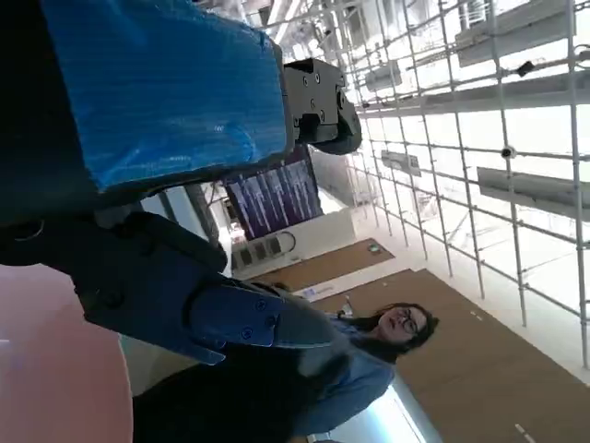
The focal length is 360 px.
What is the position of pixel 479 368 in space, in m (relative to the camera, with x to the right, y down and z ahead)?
(1.143, 0.890, 2.203)

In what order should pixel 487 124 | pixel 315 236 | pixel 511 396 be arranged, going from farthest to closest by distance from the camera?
pixel 315 236
pixel 487 124
pixel 511 396

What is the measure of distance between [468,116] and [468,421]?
2.381 meters

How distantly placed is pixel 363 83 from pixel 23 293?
186.66 inches

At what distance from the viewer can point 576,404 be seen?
183.3 cm

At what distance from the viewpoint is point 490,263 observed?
318.1 cm

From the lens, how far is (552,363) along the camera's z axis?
83.19 inches

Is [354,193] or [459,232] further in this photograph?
[354,193]

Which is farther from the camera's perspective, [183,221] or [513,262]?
[513,262]

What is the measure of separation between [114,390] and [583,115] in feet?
8.900

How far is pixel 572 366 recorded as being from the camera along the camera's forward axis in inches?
81.43

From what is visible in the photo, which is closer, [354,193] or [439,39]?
[439,39]

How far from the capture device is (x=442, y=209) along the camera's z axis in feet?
12.296

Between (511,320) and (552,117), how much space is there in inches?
55.67

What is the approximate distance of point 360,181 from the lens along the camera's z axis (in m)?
5.211

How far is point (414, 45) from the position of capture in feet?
11.491

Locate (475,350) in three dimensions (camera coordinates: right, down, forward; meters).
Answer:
(1.190, 0.829, 2.355)

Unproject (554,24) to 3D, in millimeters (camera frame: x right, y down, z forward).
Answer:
(1549, -1184, 2131)

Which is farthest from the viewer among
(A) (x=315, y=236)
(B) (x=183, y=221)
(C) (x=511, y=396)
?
(A) (x=315, y=236)

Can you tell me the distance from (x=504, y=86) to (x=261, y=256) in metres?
3.163

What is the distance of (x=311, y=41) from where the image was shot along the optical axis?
4.691 metres

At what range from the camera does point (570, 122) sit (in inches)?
87.64

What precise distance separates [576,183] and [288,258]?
10.293ft
